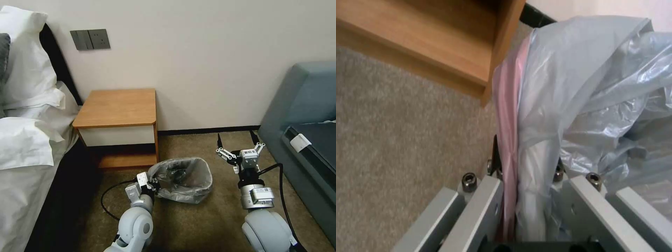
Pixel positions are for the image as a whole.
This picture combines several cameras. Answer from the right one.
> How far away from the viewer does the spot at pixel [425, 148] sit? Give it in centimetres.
36 centimetres
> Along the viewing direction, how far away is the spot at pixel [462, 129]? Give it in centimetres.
40 centimetres
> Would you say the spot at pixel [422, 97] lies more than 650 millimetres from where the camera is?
No
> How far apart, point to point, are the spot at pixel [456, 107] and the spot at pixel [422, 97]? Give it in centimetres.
8 centimetres
